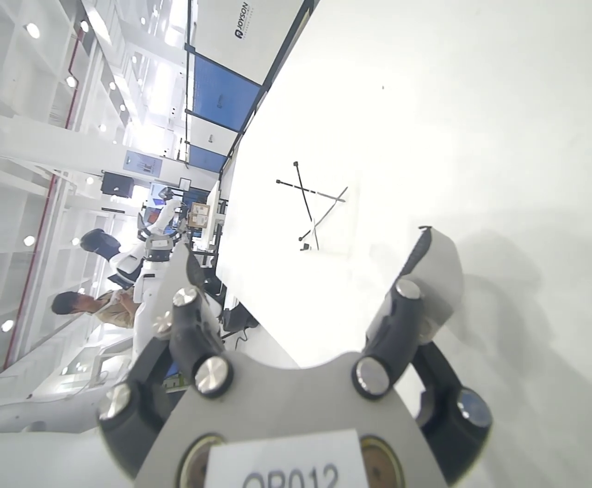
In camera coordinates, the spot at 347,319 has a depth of 18 cm.
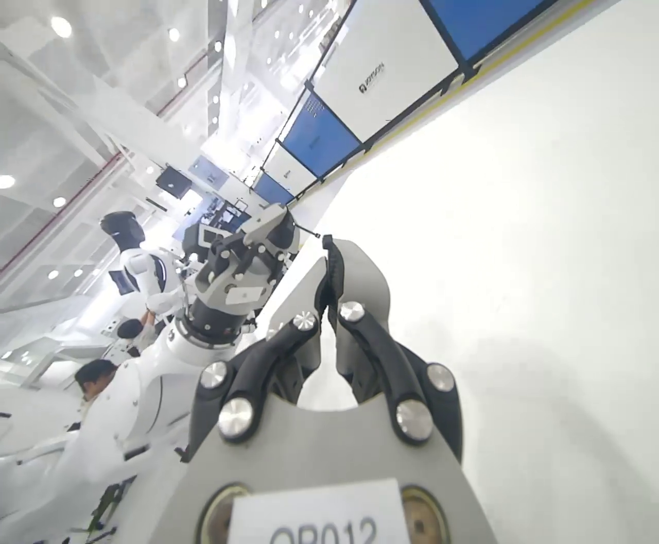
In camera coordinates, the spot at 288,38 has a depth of 627 cm.
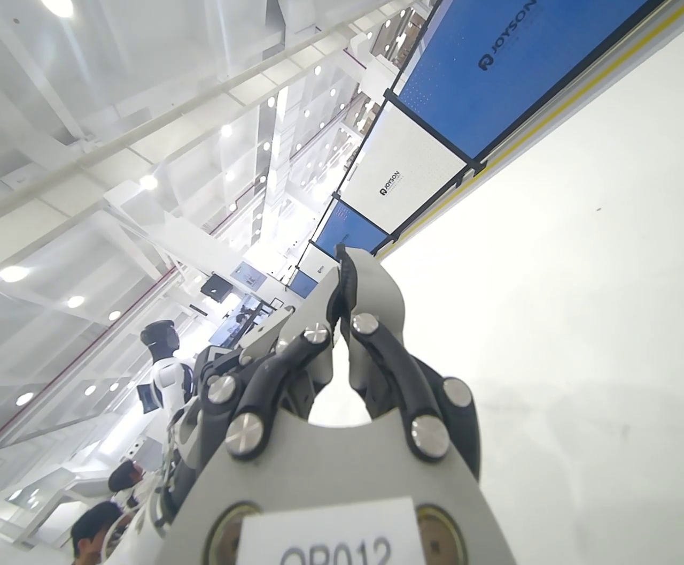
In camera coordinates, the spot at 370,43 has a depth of 874 cm.
